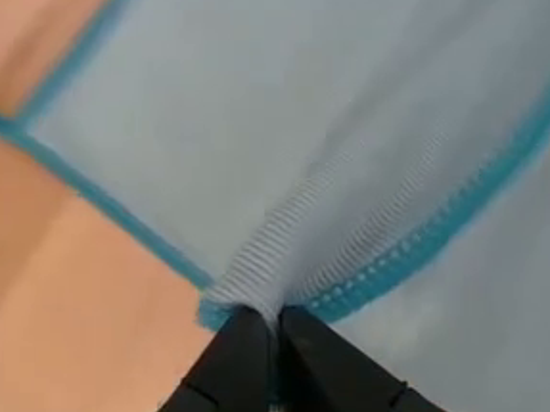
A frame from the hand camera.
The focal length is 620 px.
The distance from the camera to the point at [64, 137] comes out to 0.226 meters.
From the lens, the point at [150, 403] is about 0.212 meters away.
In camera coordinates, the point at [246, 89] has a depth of 0.224 meters.
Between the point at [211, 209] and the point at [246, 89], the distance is 0.045 meters.
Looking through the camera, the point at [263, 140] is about 0.220 meters away.
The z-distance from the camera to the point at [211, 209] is 0.217 meters.
